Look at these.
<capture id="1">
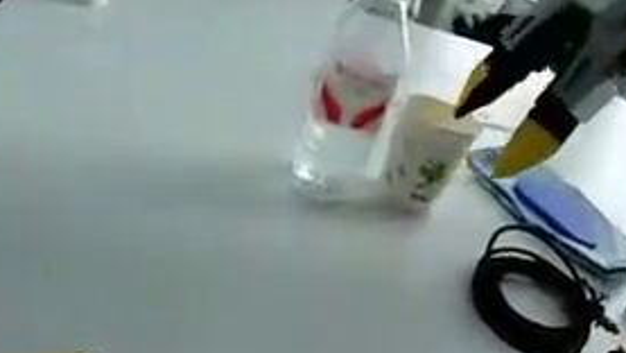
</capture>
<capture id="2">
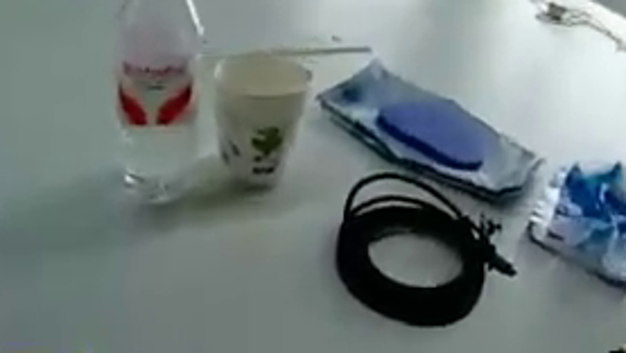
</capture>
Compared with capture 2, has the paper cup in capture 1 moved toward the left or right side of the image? right
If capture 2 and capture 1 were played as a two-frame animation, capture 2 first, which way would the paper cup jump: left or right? right
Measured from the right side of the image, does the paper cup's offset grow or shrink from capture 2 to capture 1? shrink
